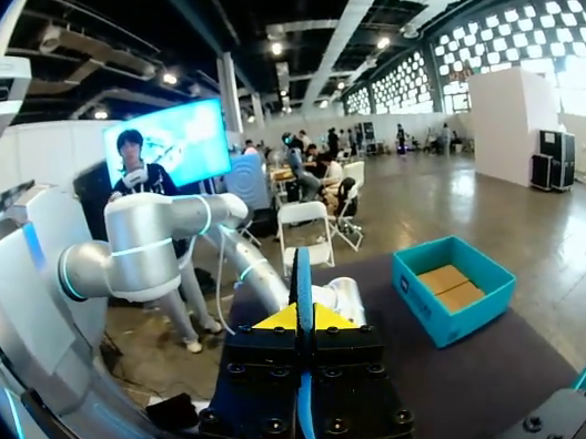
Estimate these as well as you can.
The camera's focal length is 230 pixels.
- How far from the camera would you say the spot at pixel (425, 152) is? Use cm. Number only.
= 697
- How far from the camera would you say the spot at pixel (178, 214) is? Use cm. Number only.
= 42
- How far from the camera would you say the spot at pixel (492, 258) is? Use cm. Number only.
= 176
- How far from the camera would you say the spot at pixel (339, 20) is? Use cm. Number only.
= 428
- How far from the camera would you say the spot at pixel (290, 197) is? Use cm. Number only.
= 448
